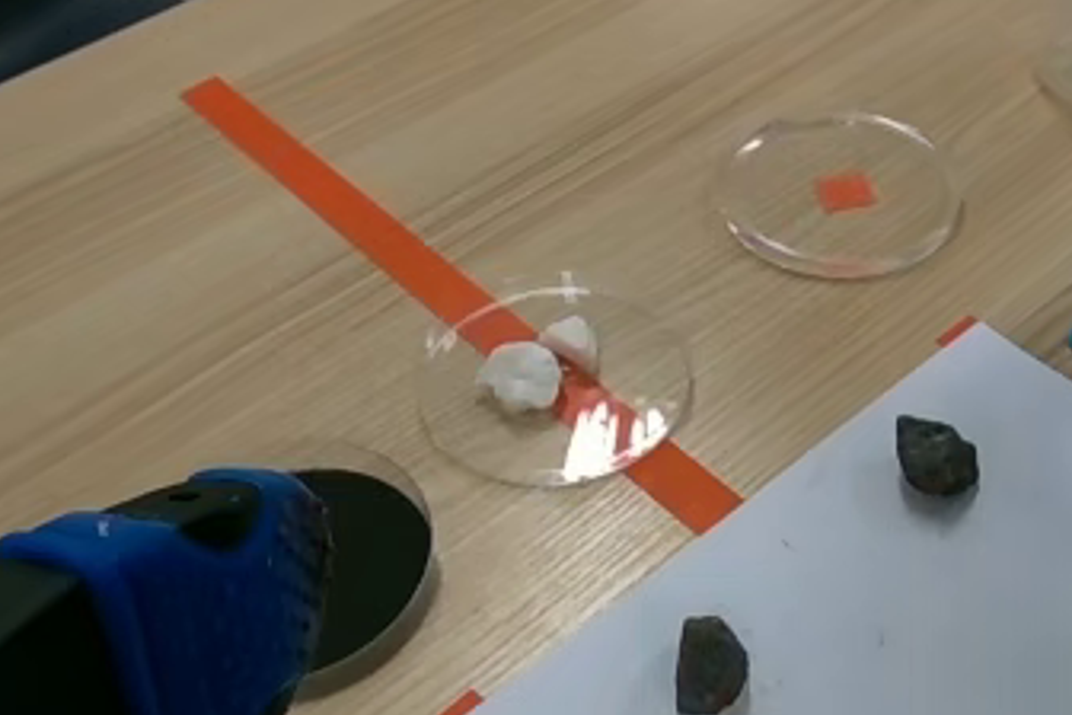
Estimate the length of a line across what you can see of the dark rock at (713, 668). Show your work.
True size ≈ 2.6 cm
Opposite edges: (713, 617), (713, 713)
Apparent size = 713 - 617 = 96 px
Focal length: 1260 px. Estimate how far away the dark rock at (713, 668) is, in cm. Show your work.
Depth = focal length × true size / apparent size = 1260 × 2.6 / 96 = 34.1 cm
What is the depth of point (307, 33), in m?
0.54
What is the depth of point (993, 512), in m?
0.39
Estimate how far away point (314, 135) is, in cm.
49.9
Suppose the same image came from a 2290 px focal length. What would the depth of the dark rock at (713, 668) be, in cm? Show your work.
Depth = focal length × true size / apparent size = 2290 × 2.6 / 96 = 62.0 cm
